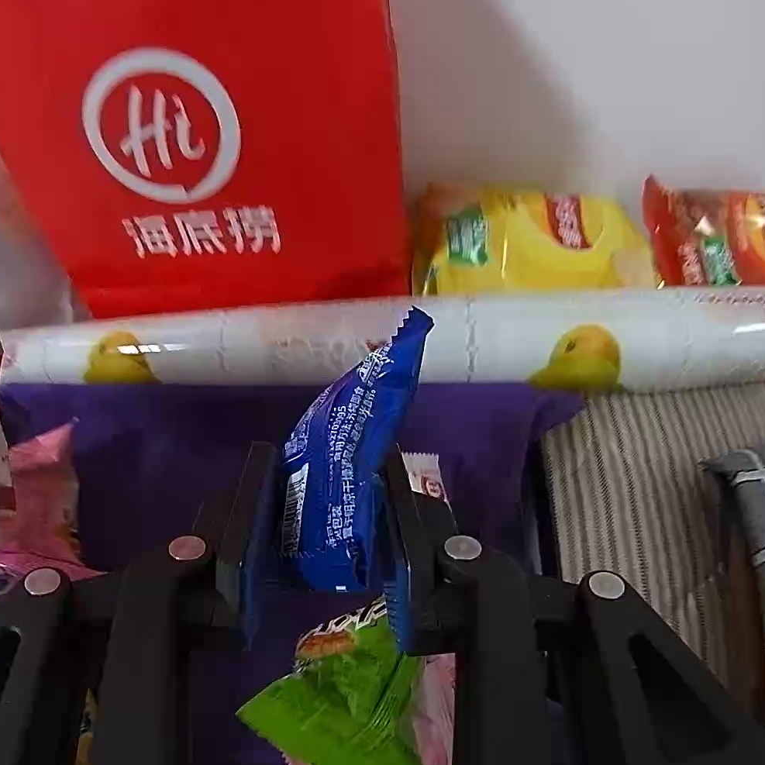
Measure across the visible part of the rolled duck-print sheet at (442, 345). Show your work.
True size: about 4.2 cm
Edges: (441, 296), (444, 383)
Size in the image = sqrt((444 - 441)^2 + (383 - 296)^2) = 87 px
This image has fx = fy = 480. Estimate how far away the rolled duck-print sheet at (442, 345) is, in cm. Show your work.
Depth = focal length * true size / size in the image = 480 * 4.2 / 87 = 23.2 cm
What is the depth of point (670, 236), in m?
0.27
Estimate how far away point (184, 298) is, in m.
0.29
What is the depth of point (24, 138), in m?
0.21
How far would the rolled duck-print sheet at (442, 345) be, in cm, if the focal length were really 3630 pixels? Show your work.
Depth = focal length * true size / size in the image = 3630 * 4.2 / 87 = 175.2 cm
